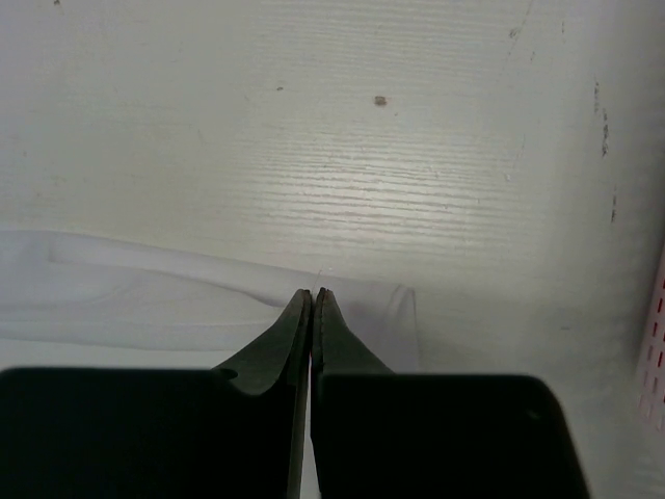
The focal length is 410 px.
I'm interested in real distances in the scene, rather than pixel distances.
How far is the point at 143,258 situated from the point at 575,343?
0.767ft

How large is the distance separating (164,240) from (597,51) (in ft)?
0.801

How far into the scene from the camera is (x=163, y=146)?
0.231m

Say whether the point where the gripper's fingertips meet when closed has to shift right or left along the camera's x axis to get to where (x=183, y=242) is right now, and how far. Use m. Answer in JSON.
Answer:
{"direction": "left", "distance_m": 0.078}

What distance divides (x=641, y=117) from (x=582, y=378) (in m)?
0.128

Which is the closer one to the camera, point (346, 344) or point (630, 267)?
point (346, 344)

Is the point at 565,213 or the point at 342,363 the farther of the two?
the point at 565,213

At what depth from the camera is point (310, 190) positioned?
218mm

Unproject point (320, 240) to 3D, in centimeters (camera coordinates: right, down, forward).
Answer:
(-0.7, -0.8, 21.7)

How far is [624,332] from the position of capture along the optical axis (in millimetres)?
193

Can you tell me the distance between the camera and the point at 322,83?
216 millimetres

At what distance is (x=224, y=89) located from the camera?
22.5 centimetres

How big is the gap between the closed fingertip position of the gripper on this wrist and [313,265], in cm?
6.9

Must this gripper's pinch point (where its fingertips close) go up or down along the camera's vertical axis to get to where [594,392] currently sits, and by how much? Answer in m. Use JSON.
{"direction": "down", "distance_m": 0.050}

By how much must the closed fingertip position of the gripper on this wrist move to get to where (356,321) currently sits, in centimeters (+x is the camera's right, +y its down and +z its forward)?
(1.9, 1.8, 6.5)

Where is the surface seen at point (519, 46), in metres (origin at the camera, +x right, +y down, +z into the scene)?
(0.092, -0.104, 0.200)

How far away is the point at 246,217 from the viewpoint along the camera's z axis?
0.223m

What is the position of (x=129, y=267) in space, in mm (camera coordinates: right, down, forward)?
(-118, 7, 235)

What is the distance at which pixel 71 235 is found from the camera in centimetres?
24.1

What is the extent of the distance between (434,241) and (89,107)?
0.214 m

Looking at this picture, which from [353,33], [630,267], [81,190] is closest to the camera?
[630,267]

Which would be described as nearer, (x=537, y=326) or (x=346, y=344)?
(x=346, y=344)

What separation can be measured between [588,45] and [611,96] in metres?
0.027

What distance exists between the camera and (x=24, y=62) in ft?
0.804

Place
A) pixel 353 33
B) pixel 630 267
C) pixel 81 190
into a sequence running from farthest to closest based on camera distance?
1. pixel 81 190
2. pixel 353 33
3. pixel 630 267

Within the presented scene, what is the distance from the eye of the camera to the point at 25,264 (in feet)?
0.808

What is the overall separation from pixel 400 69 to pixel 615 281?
149 millimetres
